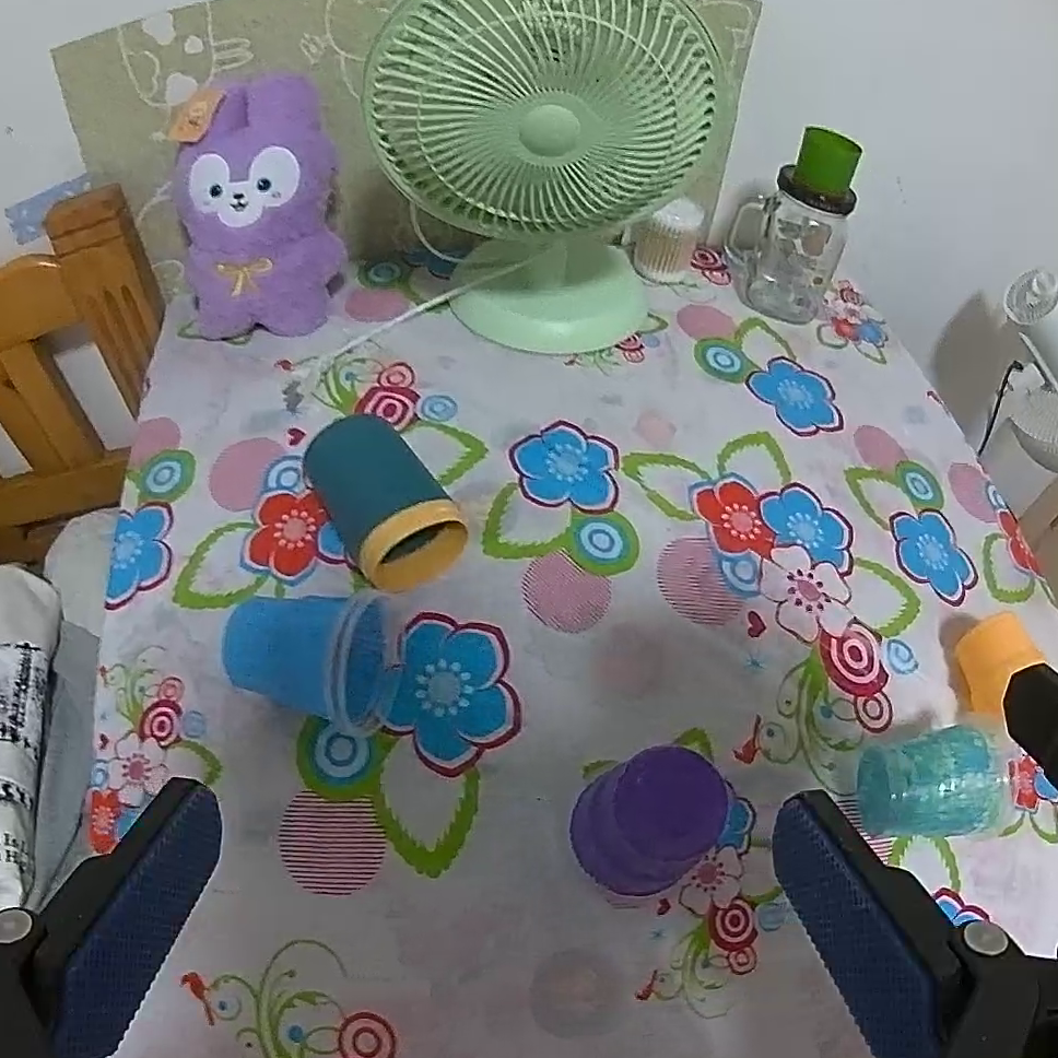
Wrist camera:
**Which horizontal direction in the image must a gripper holding the purple cup at [651, 814] go to deliver it to the blue cup at [324, 657], right or left?**
left

**Which edge should a side-to-side scan start from, left or right, if the purple cup at [651, 814] is meant to come ahead of the blue cup at [324, 657]?**
right

